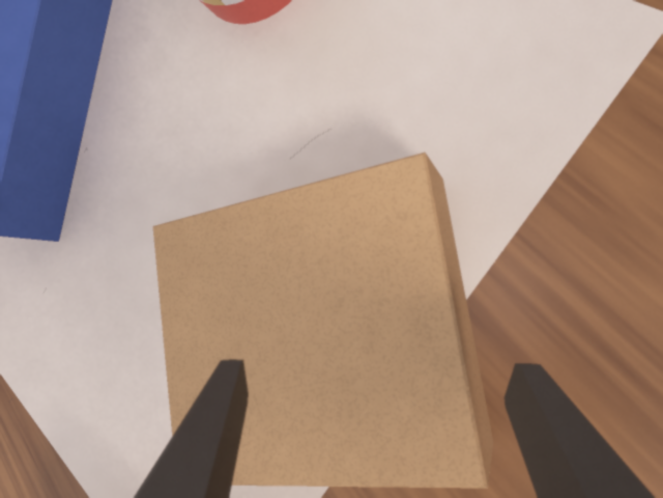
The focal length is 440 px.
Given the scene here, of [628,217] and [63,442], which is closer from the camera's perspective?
[628,217]

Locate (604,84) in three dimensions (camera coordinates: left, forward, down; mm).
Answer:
(-89, 143, -54)

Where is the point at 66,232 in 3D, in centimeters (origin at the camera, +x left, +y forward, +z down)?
(14.3, 23.6, -0.9)

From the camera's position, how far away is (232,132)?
0.199m

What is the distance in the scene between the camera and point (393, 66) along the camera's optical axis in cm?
17.1

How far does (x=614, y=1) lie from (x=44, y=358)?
29.9 centimetres

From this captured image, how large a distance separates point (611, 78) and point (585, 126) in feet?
0.055

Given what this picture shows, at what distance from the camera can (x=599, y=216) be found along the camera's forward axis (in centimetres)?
14.1

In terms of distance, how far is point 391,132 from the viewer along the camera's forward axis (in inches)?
6.68

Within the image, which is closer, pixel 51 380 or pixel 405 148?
pixel 405 148

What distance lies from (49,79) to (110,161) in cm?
4.6

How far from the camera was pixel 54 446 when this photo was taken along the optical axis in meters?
0.228

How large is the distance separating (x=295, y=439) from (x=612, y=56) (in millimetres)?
159

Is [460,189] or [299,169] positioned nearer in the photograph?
[460,189]

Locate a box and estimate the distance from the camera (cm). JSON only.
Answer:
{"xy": [333, 331], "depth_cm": 13.3}

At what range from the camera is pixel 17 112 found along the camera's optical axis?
205mm

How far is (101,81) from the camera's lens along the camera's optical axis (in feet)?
0.769

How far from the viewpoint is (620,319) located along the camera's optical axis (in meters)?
0.137
